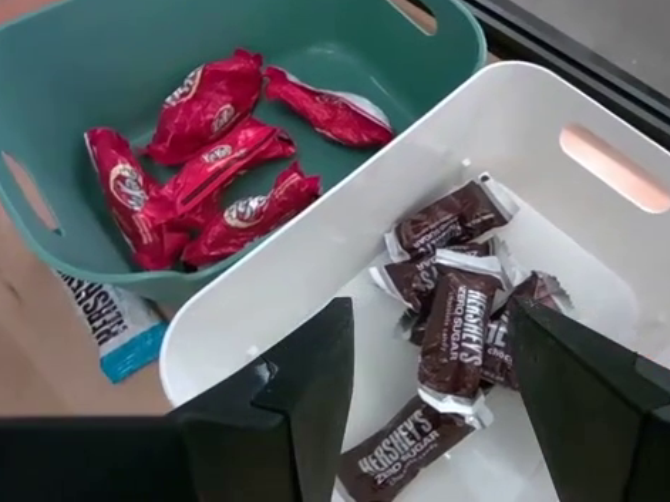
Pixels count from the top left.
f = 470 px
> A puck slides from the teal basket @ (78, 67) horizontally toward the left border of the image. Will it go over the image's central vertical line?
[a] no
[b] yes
[a]
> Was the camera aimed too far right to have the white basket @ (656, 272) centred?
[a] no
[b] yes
[a]
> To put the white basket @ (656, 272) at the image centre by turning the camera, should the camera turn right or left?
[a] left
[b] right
[b]
